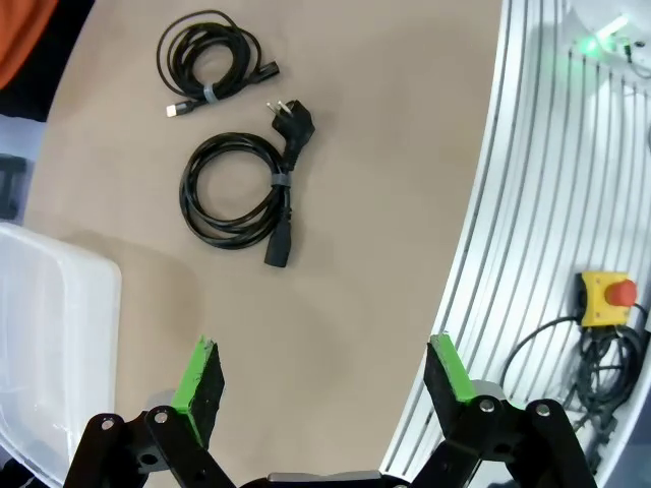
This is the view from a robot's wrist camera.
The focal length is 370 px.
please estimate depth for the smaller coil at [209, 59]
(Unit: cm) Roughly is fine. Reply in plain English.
The smaller coil at [209, 59] is at a depth of 39 centimetres.
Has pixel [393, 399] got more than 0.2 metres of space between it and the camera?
Yes
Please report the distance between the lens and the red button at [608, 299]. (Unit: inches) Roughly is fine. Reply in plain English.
Measured from the camera, the red button at [608, 299] is 16 inches away.
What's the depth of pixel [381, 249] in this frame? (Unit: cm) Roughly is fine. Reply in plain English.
Measured from the camera, pixel [381, 249] is 37 centimetres away.
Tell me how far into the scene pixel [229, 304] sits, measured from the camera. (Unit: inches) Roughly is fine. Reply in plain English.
The camera sees pixel [229, 304] at a depth of 15 inches.
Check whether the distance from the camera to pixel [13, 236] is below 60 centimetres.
Yes
